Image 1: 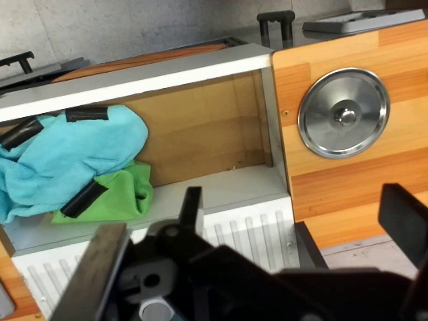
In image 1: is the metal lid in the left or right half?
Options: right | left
right
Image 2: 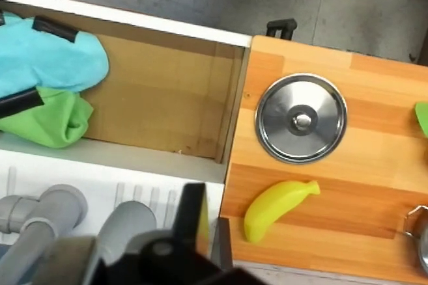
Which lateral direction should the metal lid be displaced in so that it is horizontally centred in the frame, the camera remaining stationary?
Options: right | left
left
